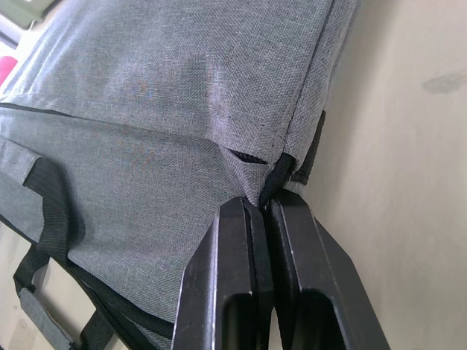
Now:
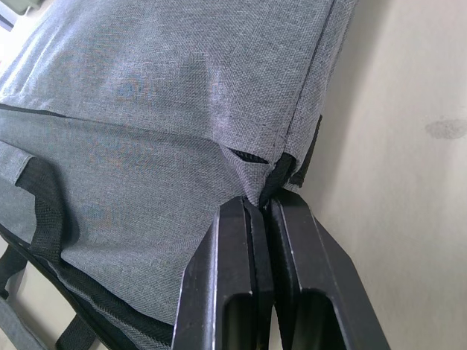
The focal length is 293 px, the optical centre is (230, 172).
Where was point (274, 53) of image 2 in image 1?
moved
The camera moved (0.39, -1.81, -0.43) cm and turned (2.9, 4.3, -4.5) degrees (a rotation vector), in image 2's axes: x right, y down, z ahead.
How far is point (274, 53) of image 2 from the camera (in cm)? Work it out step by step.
Same point in image 1: it moved, so can't triangulate
Depth by eye ≈ 9.7 cm
